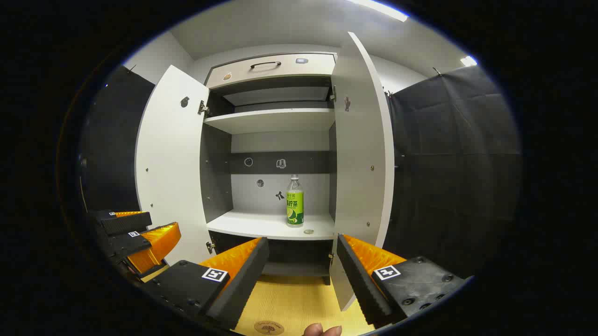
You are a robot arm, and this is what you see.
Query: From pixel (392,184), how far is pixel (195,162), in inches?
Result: They're about 21.4 inches apart.
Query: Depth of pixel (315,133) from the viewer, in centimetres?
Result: It's 72.3 centimetres away.
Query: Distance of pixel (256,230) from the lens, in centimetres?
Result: Roughly 49.2 centimetres.
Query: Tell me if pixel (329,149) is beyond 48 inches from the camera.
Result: No
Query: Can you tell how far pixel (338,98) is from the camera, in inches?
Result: The depth is 14.7 inches.
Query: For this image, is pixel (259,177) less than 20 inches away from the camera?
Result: No
